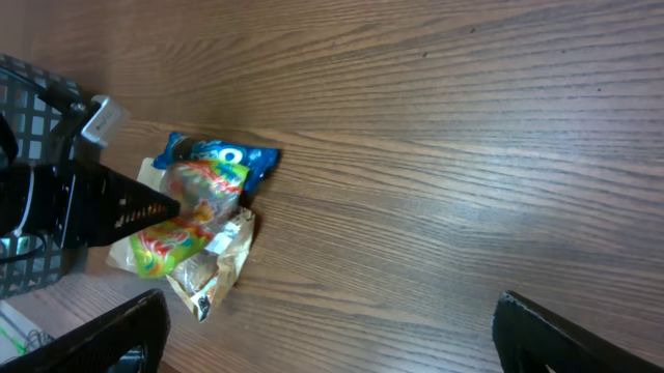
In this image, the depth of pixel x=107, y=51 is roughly 60.4 centimeters.
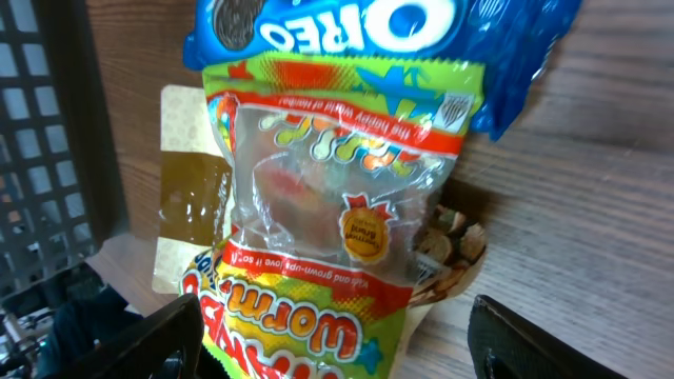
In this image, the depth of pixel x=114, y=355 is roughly 6.1 centimeters.
